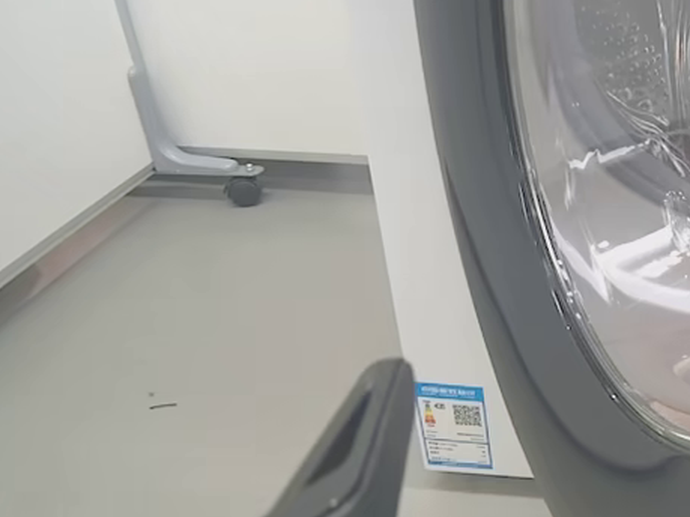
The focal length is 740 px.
1. Checking: how far is the blue label at (456, 426) from my camera right now in feet? Return JSON.
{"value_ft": 2.1}
2. Checking: how far is the surface at (275, 65) from my camera right now in feet? Return JSON.
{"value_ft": 3.9}
3. Checking: how far is the surface at (83, 199) from my camera right now in feet? Return JSON.
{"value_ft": 4.1}
4. Checking: how far is the surface at (125, 110) from my camera right now in feet? Return JSON.
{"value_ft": 4.2}
